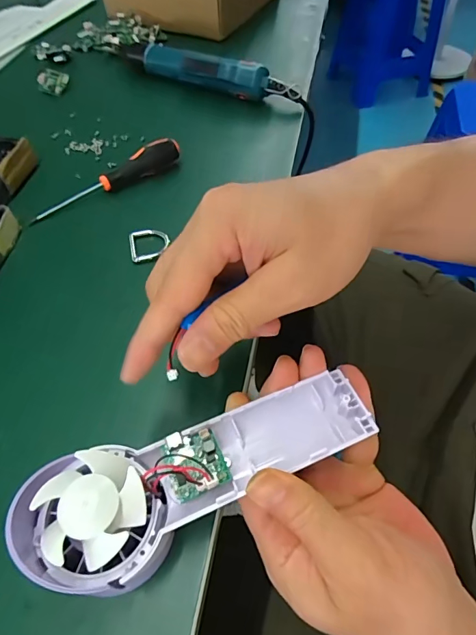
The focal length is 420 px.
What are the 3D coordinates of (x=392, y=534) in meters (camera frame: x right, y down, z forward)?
(0.074, 0.103, 0.198)

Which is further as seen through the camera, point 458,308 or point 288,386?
point 458,308

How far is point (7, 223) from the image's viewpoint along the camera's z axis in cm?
34.1

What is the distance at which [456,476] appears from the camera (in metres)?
0.329

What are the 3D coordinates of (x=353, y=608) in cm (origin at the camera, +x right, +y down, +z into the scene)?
(5.1, 12.7, 18.1)

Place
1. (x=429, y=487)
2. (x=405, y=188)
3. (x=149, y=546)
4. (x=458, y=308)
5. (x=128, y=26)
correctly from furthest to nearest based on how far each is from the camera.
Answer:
1. (x=128, y=26)
2. (x=458, y=308)
3. (x=429, y=487)
4. (x=405, y=188)
5. (x=149, y=546)

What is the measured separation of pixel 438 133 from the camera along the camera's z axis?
3.502ft

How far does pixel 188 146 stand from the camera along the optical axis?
1.416 feet

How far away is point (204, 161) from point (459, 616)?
15.83 inches

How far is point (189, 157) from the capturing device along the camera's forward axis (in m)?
0.425

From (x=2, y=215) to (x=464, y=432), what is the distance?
1.383ft

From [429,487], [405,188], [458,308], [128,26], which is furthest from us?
[128,26]

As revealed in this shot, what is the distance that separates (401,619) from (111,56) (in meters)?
0.612

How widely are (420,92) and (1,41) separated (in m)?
2.060

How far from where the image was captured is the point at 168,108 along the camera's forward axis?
464 mm

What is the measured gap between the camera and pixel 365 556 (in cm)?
18.5

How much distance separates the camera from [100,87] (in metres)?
0.490

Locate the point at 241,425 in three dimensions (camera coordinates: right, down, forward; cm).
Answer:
(0.2, 5.8, 22.5)

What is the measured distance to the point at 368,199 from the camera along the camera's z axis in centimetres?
19.9

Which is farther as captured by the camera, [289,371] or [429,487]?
[429,487]

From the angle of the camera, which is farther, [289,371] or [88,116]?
[88,116]

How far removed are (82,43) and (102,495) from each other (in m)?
0.614

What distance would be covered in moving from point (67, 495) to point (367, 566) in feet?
0.444
